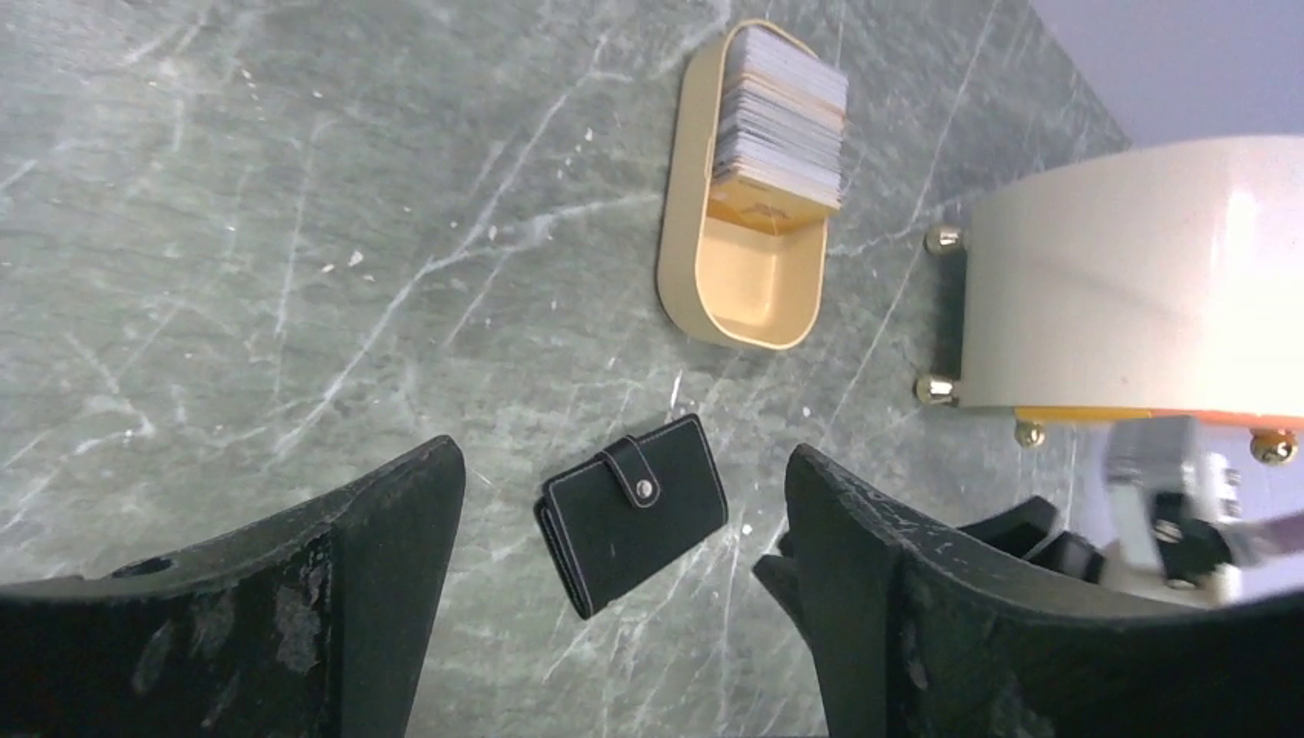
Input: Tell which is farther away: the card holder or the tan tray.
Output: tan tray
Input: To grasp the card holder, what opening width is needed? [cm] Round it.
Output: 11
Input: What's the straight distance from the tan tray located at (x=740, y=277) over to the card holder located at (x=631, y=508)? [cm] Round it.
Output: 17
